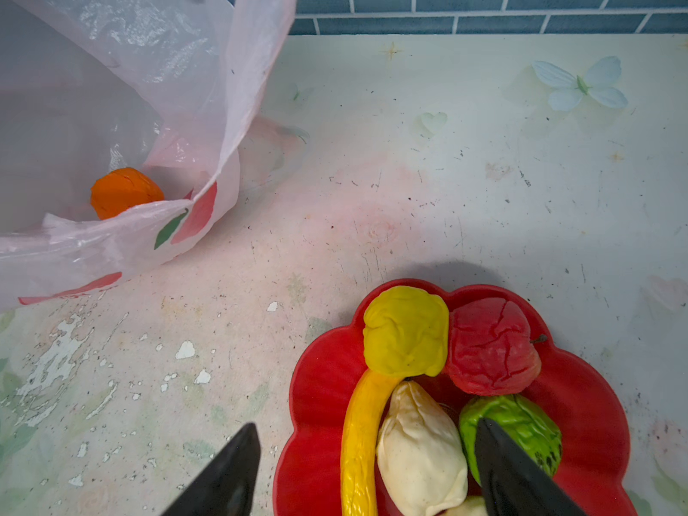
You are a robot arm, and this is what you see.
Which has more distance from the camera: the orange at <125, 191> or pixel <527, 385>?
the orange at <125, 191>
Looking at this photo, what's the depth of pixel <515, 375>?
Roughly 190 mm from the viewpoint.
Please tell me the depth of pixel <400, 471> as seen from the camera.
Looks like 194 mm.
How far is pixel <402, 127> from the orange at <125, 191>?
I get 320 mm.
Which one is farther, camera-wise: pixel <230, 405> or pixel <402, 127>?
I think pixel <402, 127>.
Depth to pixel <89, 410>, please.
316 mm or so.
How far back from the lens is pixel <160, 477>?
Estimated at 280 mm.
